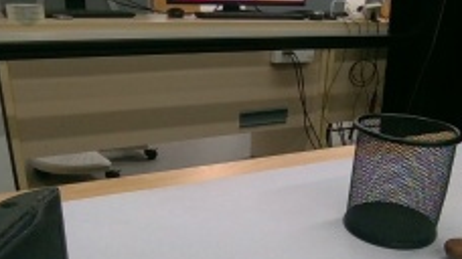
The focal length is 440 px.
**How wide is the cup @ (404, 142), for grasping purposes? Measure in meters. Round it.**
approximately 0.07 meters

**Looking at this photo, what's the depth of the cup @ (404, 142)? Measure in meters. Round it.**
approximately 0.34 meters

